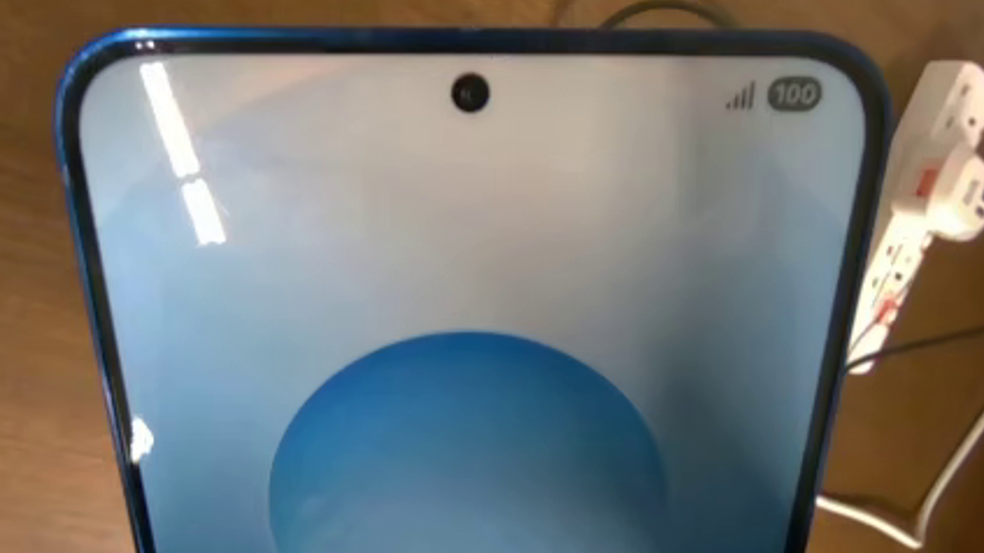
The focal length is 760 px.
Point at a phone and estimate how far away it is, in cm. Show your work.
Location: (471, 252)
Edge pixels: (108, 398), (833, 398)
Span in the image = 833 - 108 = 725 px
True span ≈ 7.3 cm
Depth = focal length * true span / span in the image = 760 * 7.3 / 725 = 7.7 cm
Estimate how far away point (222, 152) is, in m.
0.068
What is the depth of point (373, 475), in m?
0.080
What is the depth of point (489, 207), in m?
0.070
